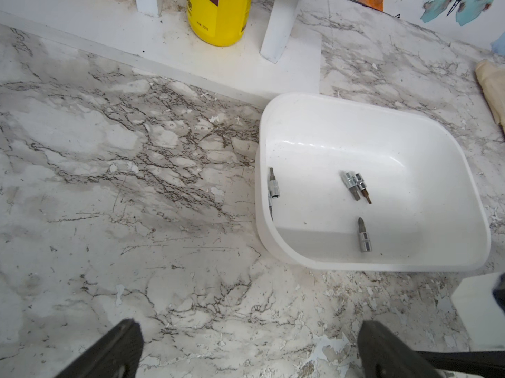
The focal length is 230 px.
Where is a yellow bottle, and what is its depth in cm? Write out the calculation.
Position in the image: (216, 8)
Edge pixels: (187, 17), (247, 17)
Apparent span = 247 - 187 = 60 px
Real span ≈ 6.9 cm
Distance = focal length · real span / apparent span = 230 · 6.9 / 60 = 26.4 cm
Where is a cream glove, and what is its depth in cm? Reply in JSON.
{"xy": [502, 91], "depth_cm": 42.5}
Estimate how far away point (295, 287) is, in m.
0.236
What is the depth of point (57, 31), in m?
0.246
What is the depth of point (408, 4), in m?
0.451
